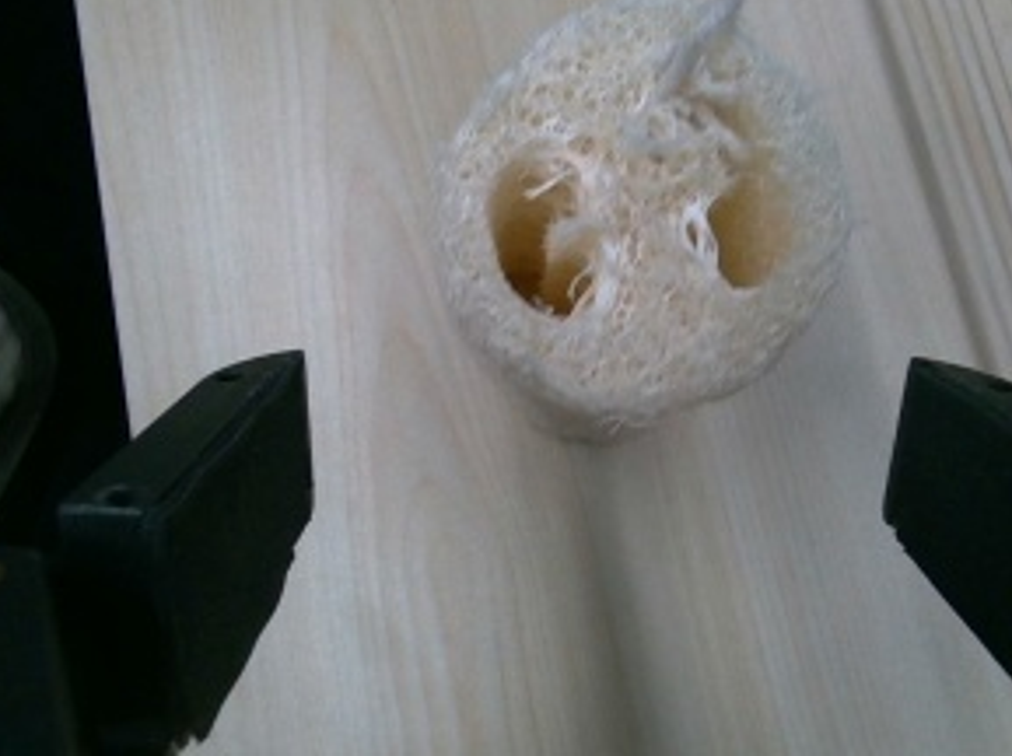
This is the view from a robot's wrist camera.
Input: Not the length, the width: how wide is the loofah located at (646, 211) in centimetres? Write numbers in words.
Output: Six centimetres
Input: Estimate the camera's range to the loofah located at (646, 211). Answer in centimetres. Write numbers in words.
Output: Eleven centimetres
